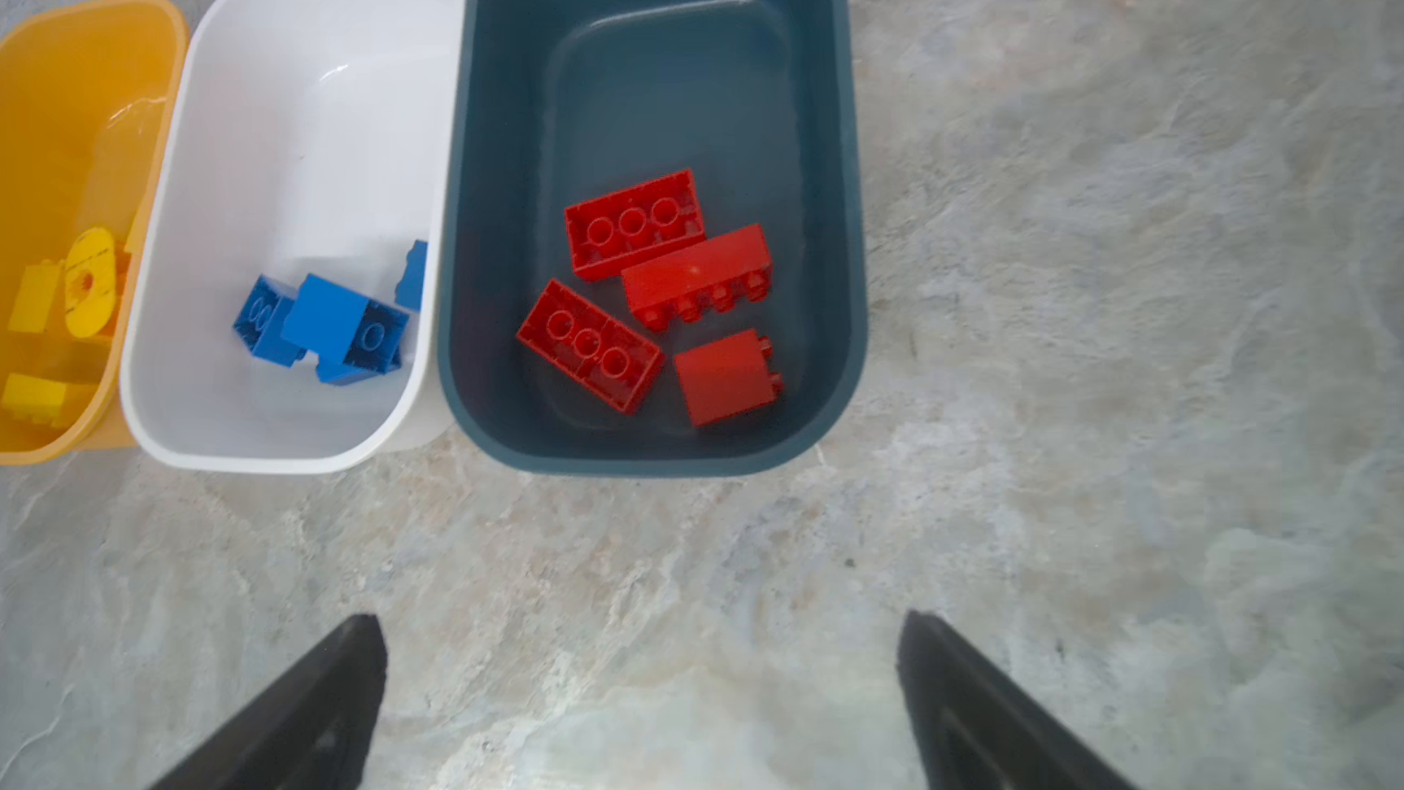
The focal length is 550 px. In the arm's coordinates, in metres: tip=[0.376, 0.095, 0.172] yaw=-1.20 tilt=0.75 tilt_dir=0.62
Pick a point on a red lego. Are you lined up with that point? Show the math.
Red lego: pixel (594, 348)
Spot straight below the gripper: (716, 545)
Offset right in the image ≈ -0.054 m
Offset up in the image ≈ 0.083 m
Image right, in the arm's axes = (cos(yaw), sin(yaw)) = (cos(-1.20), sin(-1.20)) = (0.362, -0.932)
Image up, in the arm's axes = (-sin(yaw), cos(yaw)) = (0.932, 0.362)
Move = offset right × image right + offset up × image up = -0.054 × (0.362, -0.932) + 0.083 × (0.932, 0.362) = (0.058, 0.080) m
New position = tip + move = (0.376, 0.095) + (0.058, 0.080) = (0.434, 0.175) m
Distance to move = √(0.058² + 0.080²) = 0.099 m
Lined up (within 0.02 m)? 0.099 ≥ 0.02, so no
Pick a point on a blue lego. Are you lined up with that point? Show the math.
Blue lego: pixel (263, 318)
Spot straight below the gripper: (716, 545)
Offset right in the image ≈ -0.231 m
Offset up in the image ≈ 0.105 m
Image right, in the arm's axes = (cos(yaw), sin(yaw)) = (cos(-1.20), sin(-1.20)) = (0.362, -0.932)
Image up, in the arm's axes = (-sin(yaw), cos(yaw)) = (0.932, 0.362)
Move = offset right × image right + offset up × image up = -0.231 × (0.362, -0.932) + 0.105 × (0.932, 0.362) = (0.014, 0.253) m
New position = tip + move = (0.376, 0.095) + (0.014, 0.253) = (0.390, 0.348) m
Distance to move = √(0.014² + 0.253²) = 0.253 m
Lined up (within 0.02 m)? 0.253 ≥ 0.02, so no
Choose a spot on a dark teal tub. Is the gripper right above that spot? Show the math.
Dark teal tub: pixel (659, 46)
Spot straight below the gripper: (716, 545)
Offset right in the image ≈ -0.022 m
Offset up in the image ≈ 0.239 m
Image right, in the arm's axes = (cos(yaw), sin(yaw)) = (cos(-1.20), sin(-1.20)) = (0.362, -0.932)
Image up, in the arm's axes = (-sin(yaw), cos(yaw)) = (0.932, 0.362)
Move = offset right × image right + offset up × image up = -0.022 × (0.362, -0.932) + 0.239 × (0.932, 0.362) = (0.215, 0.107) m
New position = tip + move = (0.376, 0.095) + (0.215, 0.107) = (0.591, 0.202) m
Distance to move = √(0.215² + 0.107²) = 0.240 m
Lined up (within 0.02 m)? 0.240 ≥ 0.02, so no
